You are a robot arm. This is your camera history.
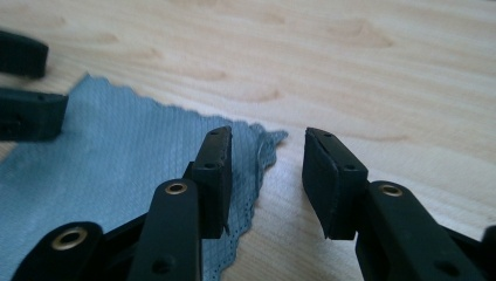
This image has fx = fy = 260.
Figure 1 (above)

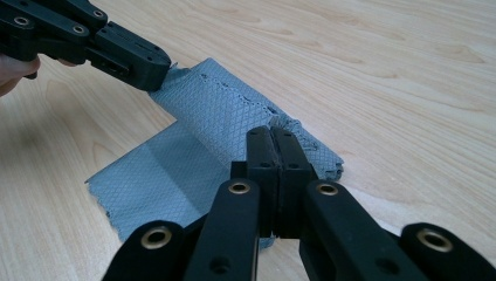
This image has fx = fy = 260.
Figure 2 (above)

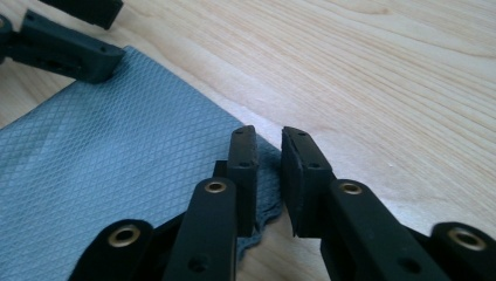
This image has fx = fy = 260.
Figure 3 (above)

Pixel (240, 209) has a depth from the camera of 7.5 centimeters.
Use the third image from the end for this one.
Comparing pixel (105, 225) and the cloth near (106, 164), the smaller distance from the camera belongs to pixel (105, 225).
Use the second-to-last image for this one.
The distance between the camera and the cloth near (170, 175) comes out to 17.8 centimeters.
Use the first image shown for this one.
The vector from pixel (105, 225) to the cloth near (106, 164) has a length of 3.7 centimeters.
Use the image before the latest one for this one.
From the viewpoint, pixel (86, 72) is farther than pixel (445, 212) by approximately 12.9 centimeters.
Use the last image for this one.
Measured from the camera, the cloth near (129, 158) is 11.7 centimeters away.
